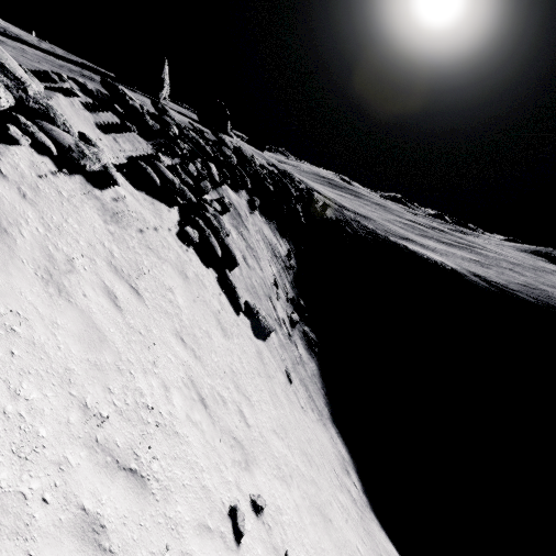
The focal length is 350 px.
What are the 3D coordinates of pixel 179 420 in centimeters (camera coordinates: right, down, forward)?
(-192, 277, 713)

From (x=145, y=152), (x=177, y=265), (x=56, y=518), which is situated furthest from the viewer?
(x=145, y=152)

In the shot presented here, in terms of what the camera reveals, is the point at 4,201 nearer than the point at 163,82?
Yes

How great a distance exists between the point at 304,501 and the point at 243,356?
4939 millimetres

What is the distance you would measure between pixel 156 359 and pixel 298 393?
34.9ft

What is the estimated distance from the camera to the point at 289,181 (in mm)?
33600

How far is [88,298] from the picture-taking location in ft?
21.7

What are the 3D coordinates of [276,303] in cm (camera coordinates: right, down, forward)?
(-8, 140, 1987)

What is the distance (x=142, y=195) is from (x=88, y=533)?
33.2 ft

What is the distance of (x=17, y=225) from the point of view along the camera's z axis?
591 centimetres

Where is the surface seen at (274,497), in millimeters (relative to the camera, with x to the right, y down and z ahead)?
(-90, 5707, 9527)

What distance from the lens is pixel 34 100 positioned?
8.50 meters

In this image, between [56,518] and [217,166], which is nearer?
[56,518]

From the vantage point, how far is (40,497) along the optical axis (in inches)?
153

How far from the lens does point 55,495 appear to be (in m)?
4.06

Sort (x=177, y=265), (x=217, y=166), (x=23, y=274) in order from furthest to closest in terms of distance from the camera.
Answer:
1. (x=217, y=166)
2. (x=177, y=265)
3. (x=23, y=274)

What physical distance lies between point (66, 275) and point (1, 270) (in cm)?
132

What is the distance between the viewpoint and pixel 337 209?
144 ft

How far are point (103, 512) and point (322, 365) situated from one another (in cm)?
1861

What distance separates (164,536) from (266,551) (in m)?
3.51

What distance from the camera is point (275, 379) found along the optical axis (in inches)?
588

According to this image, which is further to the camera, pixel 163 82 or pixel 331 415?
pixel 163 82

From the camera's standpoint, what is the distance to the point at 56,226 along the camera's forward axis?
6911 mm
